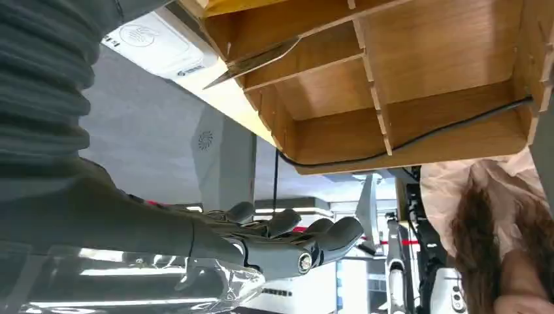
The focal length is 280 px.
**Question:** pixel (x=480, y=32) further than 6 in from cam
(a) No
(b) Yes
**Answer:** b

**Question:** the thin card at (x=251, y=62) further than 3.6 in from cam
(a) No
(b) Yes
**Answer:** b

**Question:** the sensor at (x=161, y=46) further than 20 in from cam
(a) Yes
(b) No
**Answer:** b

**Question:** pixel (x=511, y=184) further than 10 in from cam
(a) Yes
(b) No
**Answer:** a

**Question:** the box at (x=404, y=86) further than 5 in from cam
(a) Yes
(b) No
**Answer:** a

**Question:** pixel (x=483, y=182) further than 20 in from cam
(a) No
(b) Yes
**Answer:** b

